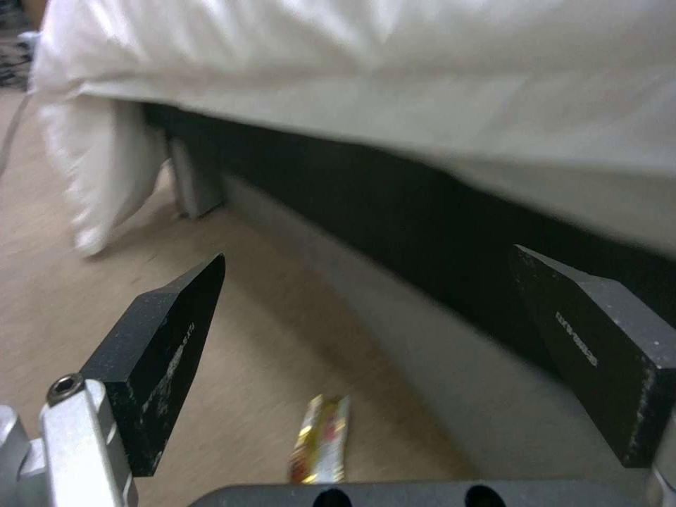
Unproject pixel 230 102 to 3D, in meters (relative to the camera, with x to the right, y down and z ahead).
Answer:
(-0.146, -0.152, 0.455)

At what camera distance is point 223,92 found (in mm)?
456

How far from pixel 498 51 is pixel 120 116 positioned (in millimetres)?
733

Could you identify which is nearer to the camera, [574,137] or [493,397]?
[574,137]

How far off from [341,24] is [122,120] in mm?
618

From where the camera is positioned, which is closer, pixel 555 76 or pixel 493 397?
pixel 555 76

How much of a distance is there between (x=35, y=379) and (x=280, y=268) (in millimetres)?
423

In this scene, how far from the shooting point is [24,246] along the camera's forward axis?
0.760m

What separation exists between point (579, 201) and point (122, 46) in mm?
667

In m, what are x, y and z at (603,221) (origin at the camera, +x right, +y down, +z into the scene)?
(0.178, -0.017, 0.228)

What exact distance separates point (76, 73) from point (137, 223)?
29.0 centimetres

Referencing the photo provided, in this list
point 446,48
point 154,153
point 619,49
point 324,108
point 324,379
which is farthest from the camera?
point 154,153

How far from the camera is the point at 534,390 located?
1.111ft

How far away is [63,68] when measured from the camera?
61.6cm

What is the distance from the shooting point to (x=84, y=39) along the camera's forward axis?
0.573 meters

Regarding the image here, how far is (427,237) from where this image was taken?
356mm

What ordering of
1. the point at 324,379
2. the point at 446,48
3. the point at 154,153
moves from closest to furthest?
the point at 446,48 < the point at 324,379 < the point at 154,153

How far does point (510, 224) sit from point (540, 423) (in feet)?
0.560

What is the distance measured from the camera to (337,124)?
1.029 feet

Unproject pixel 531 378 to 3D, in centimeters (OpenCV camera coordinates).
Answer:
(19.1, 9.3, 33.7)

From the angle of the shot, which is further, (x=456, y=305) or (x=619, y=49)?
(x=456, y=305)

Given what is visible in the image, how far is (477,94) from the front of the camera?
211mm

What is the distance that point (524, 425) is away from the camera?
0.363 metres
